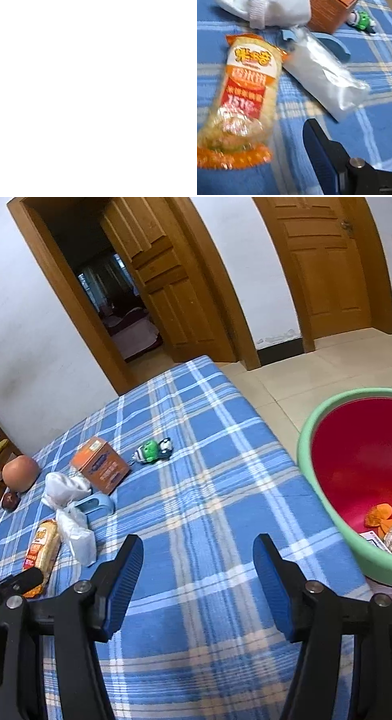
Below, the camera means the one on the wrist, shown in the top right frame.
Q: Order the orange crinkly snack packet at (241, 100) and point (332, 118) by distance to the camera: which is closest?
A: The orange crinkly snack packet at (241, 100)
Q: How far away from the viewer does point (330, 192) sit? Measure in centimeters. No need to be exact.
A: Approximately 8 cm
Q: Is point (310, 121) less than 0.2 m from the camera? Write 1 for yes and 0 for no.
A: 1
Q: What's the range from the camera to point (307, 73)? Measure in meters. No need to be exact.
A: Approximately 0.16 m
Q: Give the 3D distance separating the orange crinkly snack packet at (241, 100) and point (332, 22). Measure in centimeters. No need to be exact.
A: Approximately 12 cm
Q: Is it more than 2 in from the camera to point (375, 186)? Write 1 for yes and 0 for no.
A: 1
